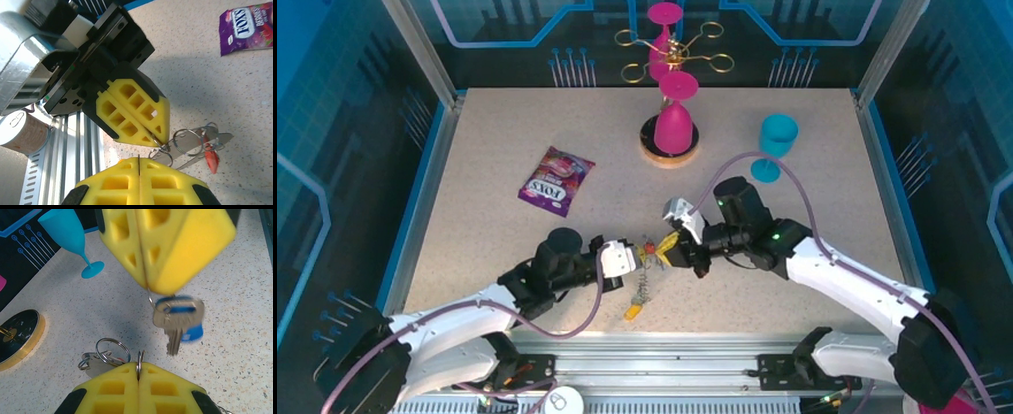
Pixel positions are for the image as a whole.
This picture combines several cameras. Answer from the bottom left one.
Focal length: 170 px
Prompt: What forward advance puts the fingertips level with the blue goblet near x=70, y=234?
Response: 13.4 inches ahead.

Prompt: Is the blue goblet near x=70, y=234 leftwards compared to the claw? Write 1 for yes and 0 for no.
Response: 1

